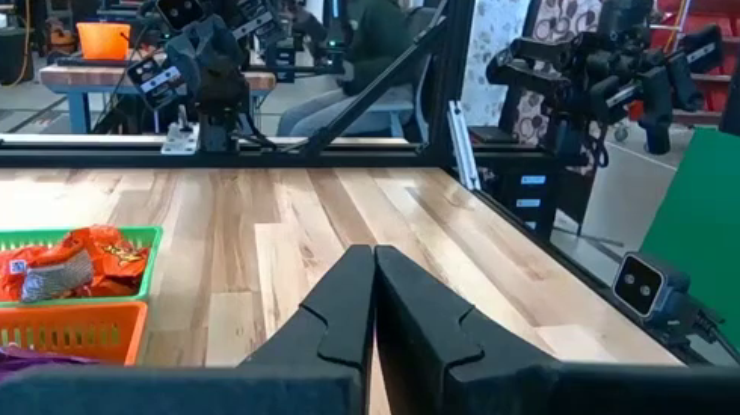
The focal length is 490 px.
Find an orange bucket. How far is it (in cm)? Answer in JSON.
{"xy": [103, 36], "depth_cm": 184.1}
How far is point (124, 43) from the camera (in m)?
1.894
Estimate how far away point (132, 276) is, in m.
0.355
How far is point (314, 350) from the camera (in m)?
0.061
